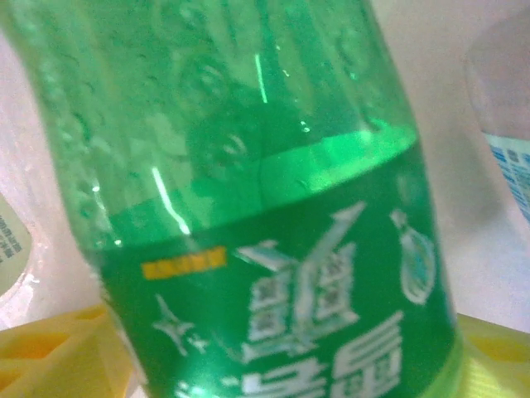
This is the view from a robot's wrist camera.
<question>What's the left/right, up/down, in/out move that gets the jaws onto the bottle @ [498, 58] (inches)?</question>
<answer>2.3 inches right, 2.7 inches up, 0.8 inches forward.</answer>
